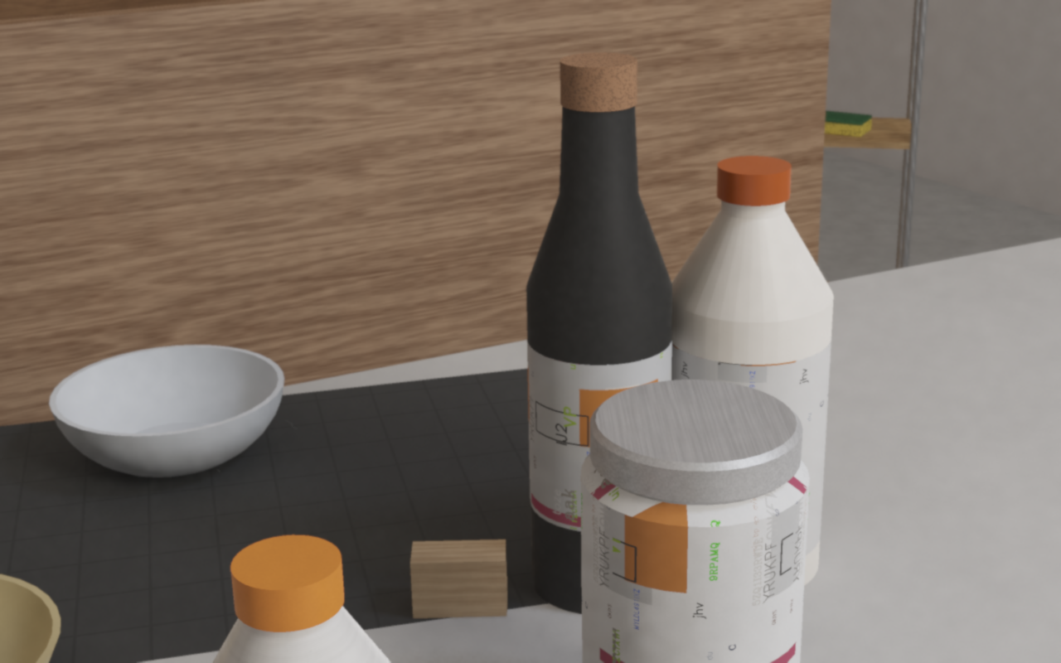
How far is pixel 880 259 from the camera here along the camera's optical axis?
3721 mm

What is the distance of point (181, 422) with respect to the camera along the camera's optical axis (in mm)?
836

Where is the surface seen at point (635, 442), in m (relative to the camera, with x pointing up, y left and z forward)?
(-0.036, -0.034, 0.497)

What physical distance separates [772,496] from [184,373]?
44.4 cm

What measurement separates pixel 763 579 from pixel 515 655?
16.1 centimetres

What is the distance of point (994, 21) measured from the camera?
4.066m

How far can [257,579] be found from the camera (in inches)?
16.22

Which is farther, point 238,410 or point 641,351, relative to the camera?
point 238,410

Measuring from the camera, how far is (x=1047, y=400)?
852 mm

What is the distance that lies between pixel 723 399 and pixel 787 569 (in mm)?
62

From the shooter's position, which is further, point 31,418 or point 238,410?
point 31,418

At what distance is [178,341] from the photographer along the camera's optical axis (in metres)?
1.230

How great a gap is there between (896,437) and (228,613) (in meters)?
0.362

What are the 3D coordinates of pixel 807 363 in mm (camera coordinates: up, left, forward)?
(-13, -114, 630)

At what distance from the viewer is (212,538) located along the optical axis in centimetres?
72.2

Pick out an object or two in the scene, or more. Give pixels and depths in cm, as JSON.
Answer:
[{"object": "bottle", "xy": [588, 307], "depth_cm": 60.3}, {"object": "jar", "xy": [693, 526], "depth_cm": 48.5}]

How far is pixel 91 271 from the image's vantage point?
1.181 metres
